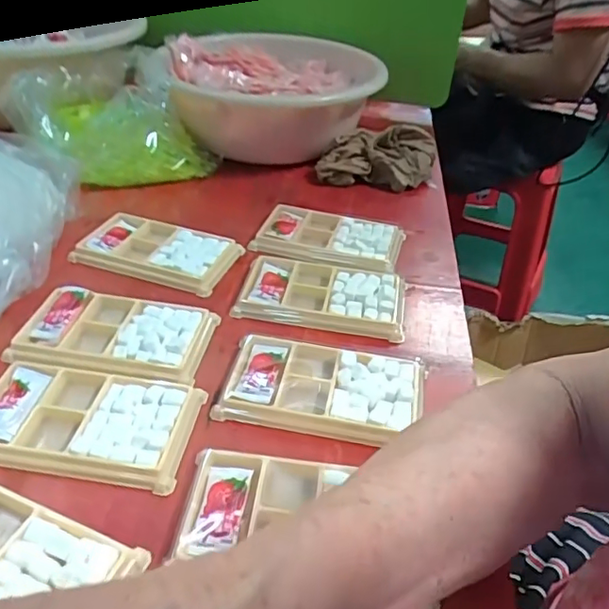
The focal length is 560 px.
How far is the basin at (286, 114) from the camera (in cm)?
68.0
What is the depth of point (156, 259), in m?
0.495
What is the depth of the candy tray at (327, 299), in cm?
46.8
